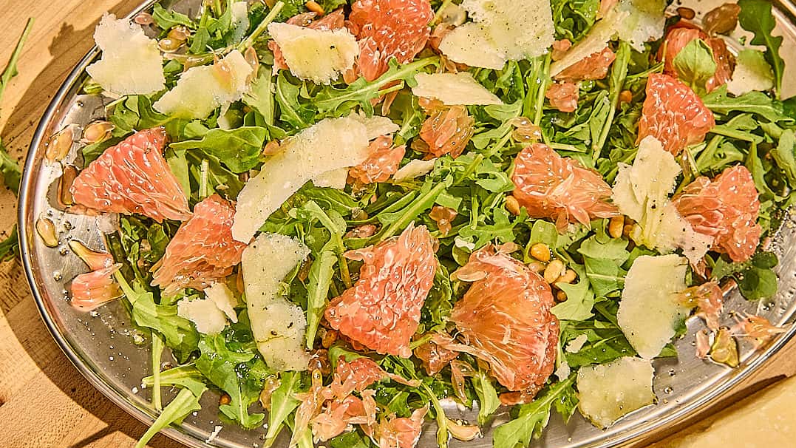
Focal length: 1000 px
Operator: From this photo, how wide is the pink citrus segment @ (507, 320)? Measure in cm.
Robot: Just about 5.2 cm.
Operator: Camera distance of the pink citrus segment @ (507, 320)? Measure in cm.
Robot: It's 45.7 cm away.
